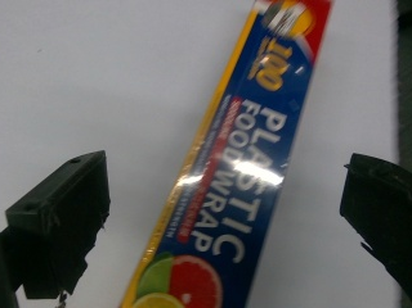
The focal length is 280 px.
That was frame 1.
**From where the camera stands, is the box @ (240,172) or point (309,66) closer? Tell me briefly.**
Looks like the box @ (240,172).

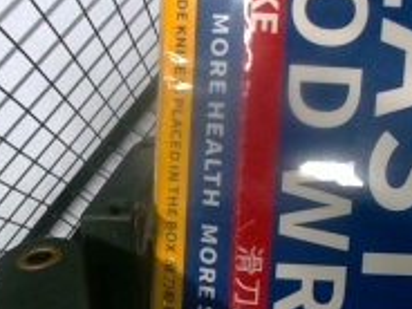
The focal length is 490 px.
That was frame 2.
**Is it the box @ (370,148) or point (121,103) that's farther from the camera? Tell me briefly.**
Looks like point (121,103).

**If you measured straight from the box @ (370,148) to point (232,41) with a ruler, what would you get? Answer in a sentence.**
The distance is about 22 mm.

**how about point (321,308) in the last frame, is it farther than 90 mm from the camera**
no

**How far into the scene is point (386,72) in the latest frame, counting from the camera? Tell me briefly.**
Approximately 60 mm.

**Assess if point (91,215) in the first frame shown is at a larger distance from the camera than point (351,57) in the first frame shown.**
no

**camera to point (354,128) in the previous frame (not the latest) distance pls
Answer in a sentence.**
It's 233 mm away.

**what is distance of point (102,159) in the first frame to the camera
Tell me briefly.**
About 84 mm from the camera.

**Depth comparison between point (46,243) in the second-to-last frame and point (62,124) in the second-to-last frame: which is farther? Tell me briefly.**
Point (62,124) in the second-to-last frame, I'd say.

